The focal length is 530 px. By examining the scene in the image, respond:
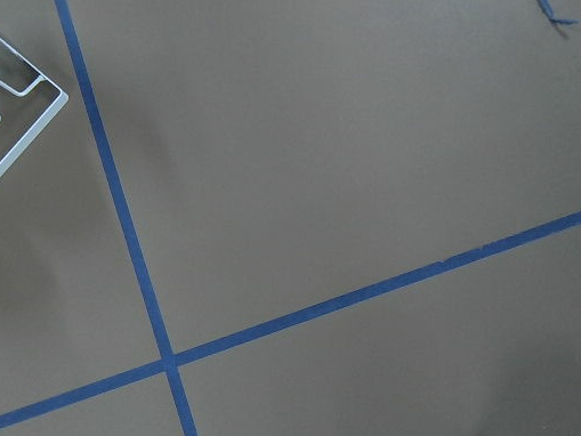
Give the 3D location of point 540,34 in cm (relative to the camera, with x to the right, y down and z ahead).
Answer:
(21.6, -15.9, 46.0)

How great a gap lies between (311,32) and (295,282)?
0.215 meters

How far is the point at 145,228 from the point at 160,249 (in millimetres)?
21

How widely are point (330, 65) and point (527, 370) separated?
295 mm

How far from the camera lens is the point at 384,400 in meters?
0.422

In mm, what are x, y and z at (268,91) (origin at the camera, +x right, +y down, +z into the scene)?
(-19, -108, 451)

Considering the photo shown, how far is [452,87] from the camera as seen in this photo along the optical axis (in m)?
0.453

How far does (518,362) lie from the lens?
42.6cm

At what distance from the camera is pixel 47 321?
0.426 m

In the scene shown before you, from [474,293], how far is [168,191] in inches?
10.36

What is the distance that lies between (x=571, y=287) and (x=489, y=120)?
15.1 centimetres

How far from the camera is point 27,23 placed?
45.6 cm

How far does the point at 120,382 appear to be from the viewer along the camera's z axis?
42.1 centimetres

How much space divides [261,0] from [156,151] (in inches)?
6.36

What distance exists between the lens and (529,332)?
0.429 m

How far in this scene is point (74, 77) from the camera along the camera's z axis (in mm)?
451

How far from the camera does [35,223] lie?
1.428ft

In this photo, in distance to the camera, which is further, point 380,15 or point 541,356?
point 380,15

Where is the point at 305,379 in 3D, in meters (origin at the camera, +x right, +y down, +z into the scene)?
(0.012, 0.127, 0.423)
